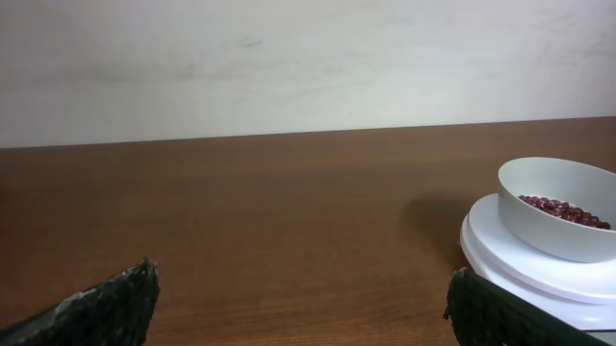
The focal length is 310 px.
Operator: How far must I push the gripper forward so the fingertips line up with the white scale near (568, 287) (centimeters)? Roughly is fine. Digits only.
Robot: 11
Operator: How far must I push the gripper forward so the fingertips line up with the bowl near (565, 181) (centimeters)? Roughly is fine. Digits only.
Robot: 22
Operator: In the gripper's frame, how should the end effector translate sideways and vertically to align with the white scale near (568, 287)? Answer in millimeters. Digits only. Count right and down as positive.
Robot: +210, +120
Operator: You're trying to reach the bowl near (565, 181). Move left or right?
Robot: right
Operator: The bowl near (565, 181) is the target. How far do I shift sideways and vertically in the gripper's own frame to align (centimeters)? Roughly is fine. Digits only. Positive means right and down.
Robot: +27, +8
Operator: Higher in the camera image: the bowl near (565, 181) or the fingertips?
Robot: the bowl near (565, 181)
